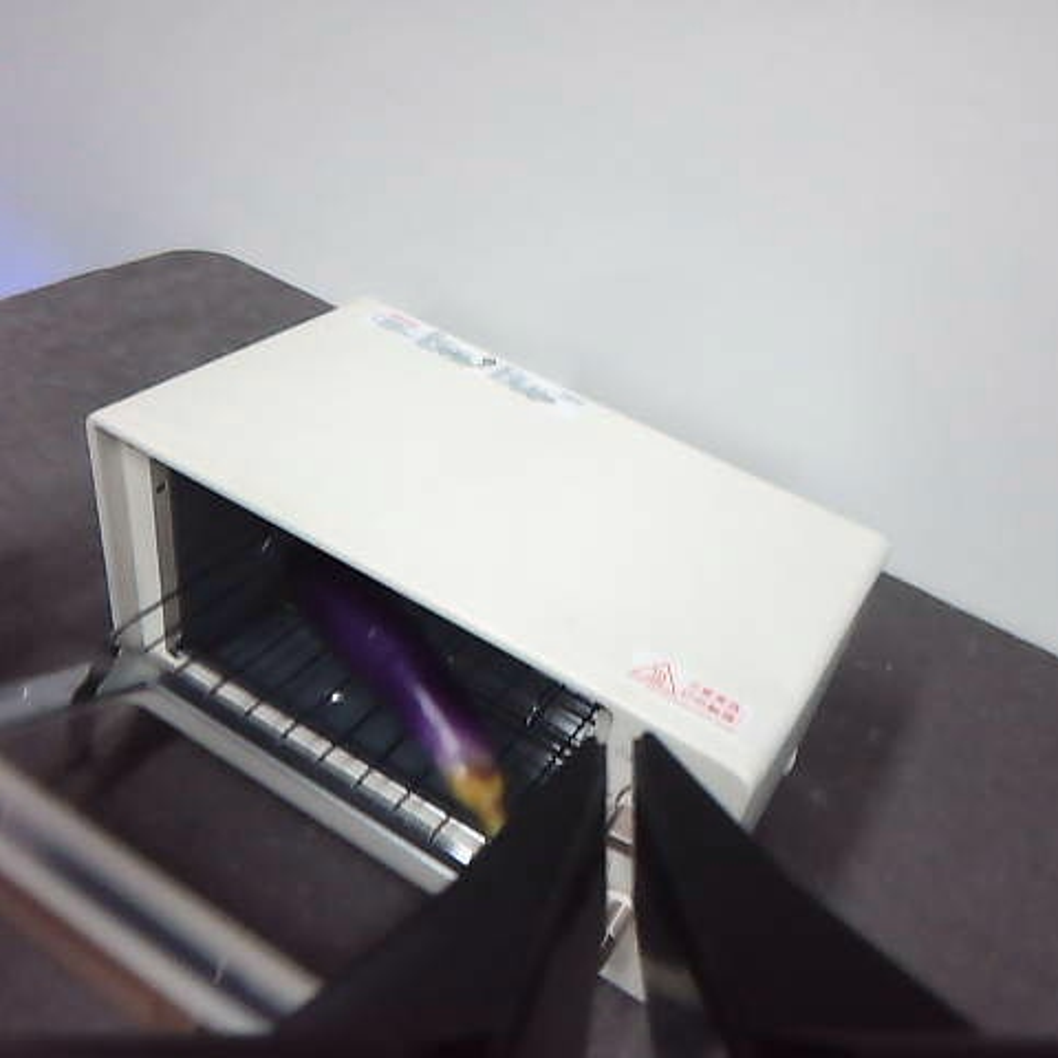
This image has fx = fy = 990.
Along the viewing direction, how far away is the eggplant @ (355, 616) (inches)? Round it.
Around 22 inches
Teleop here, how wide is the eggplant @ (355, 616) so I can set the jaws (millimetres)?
Around 37 millimetres
